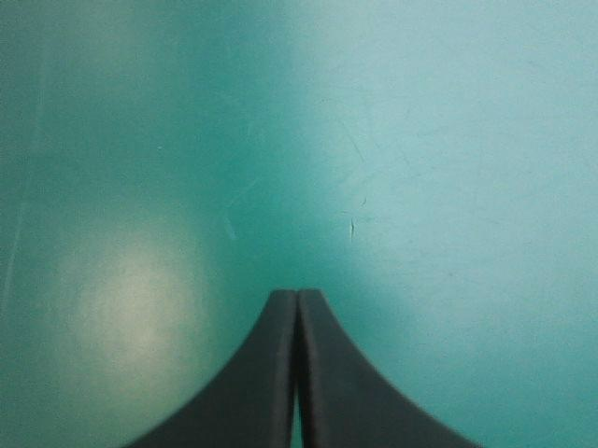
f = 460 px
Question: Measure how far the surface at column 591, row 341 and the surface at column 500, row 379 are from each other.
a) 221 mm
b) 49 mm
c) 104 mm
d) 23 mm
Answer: b

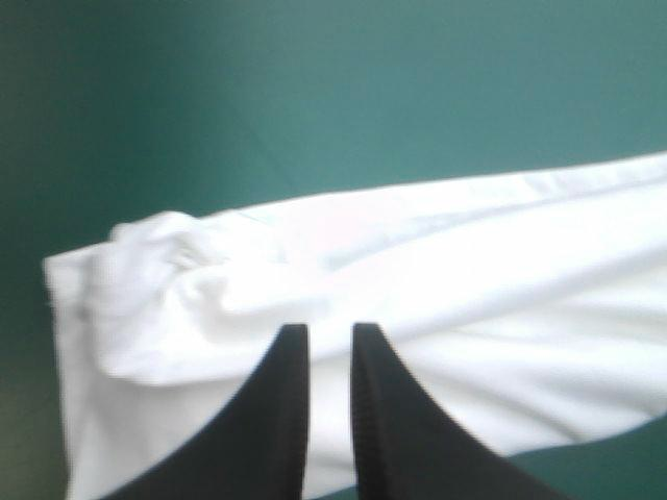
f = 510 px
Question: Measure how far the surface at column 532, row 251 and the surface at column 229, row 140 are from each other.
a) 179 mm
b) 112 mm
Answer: a

